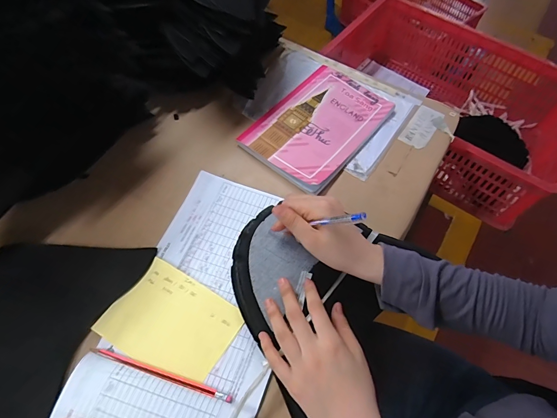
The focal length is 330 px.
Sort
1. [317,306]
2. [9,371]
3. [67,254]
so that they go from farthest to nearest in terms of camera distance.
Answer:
[67,254] → [9,371] → [317,306]

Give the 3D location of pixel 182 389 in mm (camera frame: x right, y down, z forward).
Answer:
(-107, 204, 388)

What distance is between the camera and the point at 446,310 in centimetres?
36.4

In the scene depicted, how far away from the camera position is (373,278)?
0.367 meters

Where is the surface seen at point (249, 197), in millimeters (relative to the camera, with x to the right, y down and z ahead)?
(-43, -18, 515)

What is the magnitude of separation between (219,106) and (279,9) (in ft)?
5.100

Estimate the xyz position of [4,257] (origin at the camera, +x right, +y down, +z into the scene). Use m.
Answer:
(-0.359, 0.064, 0.476)

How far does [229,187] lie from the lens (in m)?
0.522

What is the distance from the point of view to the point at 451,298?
0.359 metres

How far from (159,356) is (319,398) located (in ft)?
0.666

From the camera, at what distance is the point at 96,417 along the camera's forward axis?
1.223ft

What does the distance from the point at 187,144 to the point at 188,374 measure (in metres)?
0.356

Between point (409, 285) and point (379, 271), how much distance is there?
0.036 m

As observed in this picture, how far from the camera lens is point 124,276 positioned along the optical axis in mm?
465

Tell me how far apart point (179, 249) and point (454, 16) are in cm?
175.8

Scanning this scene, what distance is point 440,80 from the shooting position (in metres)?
0.963

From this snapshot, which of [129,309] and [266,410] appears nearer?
[266,410]

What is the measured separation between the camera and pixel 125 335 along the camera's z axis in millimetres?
424

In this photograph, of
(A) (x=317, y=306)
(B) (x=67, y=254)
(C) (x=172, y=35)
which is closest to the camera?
(A) (x=317, y=306)

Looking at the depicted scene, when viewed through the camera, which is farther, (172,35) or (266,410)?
(172,35)

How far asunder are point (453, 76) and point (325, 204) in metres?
0.830

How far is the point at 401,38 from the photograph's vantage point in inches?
36.75
